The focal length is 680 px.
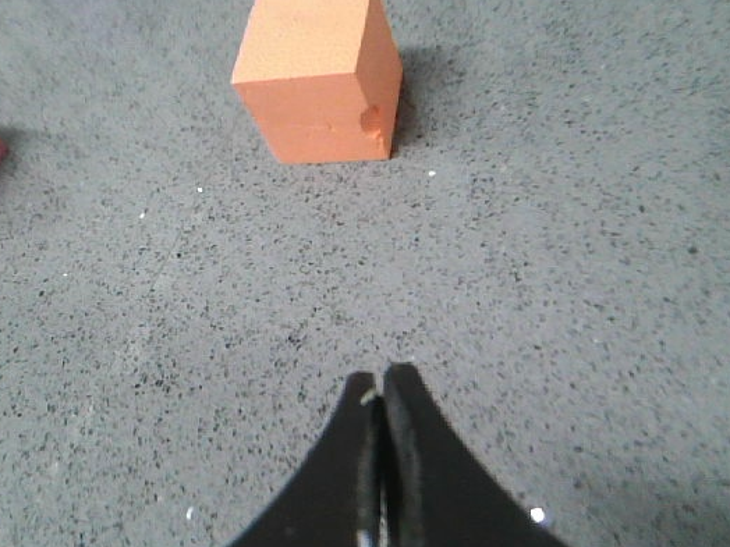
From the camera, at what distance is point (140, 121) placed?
395 mm

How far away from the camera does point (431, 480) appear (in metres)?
0.08

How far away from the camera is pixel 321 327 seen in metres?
0.30

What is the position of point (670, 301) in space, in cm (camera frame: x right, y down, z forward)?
(11.8, 1.1, 26.5)

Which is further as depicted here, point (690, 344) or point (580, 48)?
point (580, 48)

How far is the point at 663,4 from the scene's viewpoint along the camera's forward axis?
334 mm

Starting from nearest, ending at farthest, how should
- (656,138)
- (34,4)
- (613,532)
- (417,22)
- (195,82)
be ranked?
1. (613,532)
2. (656,138)
3. (417,22)
4. (195,82)
5. (34,4)

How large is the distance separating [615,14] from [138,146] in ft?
0.87

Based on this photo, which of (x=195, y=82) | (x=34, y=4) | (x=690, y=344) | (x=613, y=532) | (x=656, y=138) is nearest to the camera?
(x=613, y=532)

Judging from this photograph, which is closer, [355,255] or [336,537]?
[336,537]

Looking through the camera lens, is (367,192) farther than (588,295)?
Yes

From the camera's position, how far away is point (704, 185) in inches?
11.17

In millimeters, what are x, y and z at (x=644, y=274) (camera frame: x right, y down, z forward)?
(111, 0, 273)

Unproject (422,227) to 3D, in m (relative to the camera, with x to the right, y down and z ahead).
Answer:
(0.026, -0.021, 0.311)

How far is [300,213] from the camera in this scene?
0.33 m

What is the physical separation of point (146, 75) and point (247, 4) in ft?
0.25

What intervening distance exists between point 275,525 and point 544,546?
27 millimetres

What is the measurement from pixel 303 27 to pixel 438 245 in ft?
0.38

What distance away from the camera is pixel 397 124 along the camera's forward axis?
34.4 centimetres

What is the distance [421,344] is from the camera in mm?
284

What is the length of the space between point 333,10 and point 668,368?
0.20 meters

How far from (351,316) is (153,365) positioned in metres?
0.09

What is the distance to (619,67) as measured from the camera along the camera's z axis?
324mm
